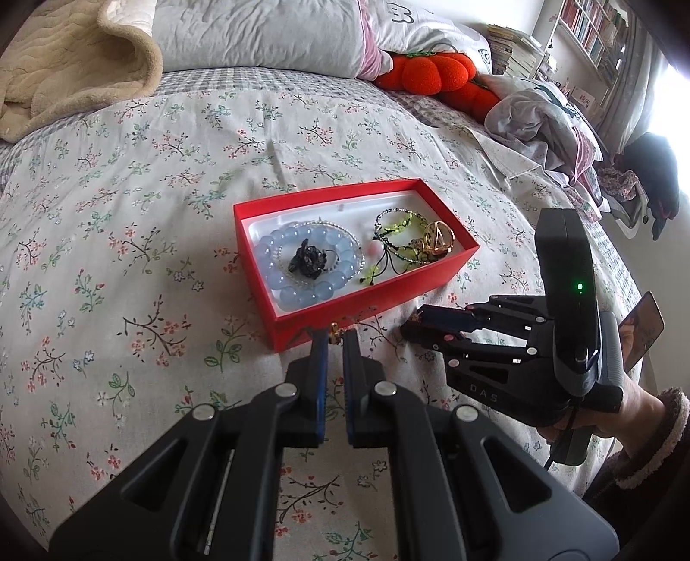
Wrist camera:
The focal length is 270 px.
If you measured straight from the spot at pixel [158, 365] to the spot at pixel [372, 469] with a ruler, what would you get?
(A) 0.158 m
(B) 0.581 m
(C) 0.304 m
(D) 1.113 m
(A) 0.158 m
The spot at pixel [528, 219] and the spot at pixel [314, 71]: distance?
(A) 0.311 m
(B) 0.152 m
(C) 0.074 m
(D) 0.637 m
(D) 0.637 m
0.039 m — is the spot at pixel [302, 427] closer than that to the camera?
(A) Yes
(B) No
(B) No
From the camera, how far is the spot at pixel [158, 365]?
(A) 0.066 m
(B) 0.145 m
(B) 0.145 m
